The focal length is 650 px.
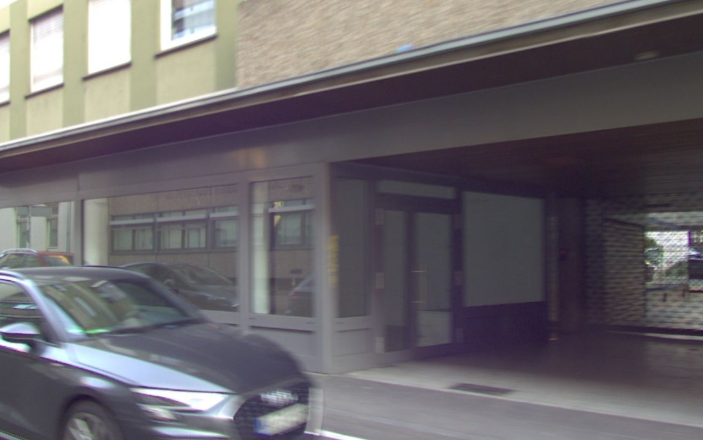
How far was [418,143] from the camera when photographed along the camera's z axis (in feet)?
23.3

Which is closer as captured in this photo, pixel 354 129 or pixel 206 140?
pixel 354 129

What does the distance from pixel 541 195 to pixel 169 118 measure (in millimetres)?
6466

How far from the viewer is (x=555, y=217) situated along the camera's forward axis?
11.8 m

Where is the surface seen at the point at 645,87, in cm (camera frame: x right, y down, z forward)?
(244, -108, 599)

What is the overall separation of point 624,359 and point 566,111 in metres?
4.33

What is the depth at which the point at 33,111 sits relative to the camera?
442 inches

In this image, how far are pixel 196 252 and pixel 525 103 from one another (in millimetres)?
11247

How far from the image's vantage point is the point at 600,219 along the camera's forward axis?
13308 mm

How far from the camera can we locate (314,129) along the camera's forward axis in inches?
309

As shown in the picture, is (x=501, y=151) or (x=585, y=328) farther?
(x=585, y=328)

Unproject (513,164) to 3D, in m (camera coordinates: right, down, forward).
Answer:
(2.05, -0.69, 8.82)

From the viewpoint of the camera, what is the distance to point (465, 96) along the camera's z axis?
682cm

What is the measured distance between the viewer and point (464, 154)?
792cm

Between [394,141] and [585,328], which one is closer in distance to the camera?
[394,141]

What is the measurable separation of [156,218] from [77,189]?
6.60 metres

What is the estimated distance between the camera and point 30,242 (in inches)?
541

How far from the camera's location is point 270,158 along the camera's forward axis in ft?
26.8

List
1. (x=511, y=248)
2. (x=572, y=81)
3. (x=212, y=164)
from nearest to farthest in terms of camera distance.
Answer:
1. (x=572, y=81)
2. (x=212, y=164)
3. (x=511, y=248)

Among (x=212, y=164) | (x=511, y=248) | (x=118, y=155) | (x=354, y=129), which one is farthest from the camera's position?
(x=511, y=248)

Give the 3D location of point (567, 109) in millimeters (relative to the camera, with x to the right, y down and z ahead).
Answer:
(1920, -969, 6299)

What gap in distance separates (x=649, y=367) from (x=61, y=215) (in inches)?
480

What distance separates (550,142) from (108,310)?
4.85 meters
